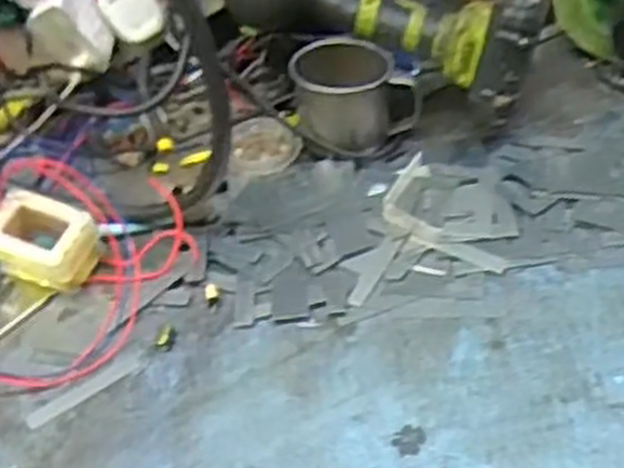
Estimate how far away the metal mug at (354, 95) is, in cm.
60.2
